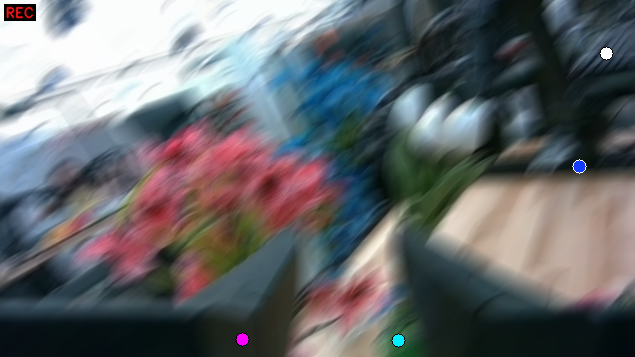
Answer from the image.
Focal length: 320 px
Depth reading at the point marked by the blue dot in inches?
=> 23.6 inches
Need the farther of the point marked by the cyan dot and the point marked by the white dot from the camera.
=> the point marked by the white dot
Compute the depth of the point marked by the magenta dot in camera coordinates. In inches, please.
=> 1.9 inches
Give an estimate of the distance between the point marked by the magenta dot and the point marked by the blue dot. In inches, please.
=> 29.4 inches
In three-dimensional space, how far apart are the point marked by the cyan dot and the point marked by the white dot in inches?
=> 38.7 inches
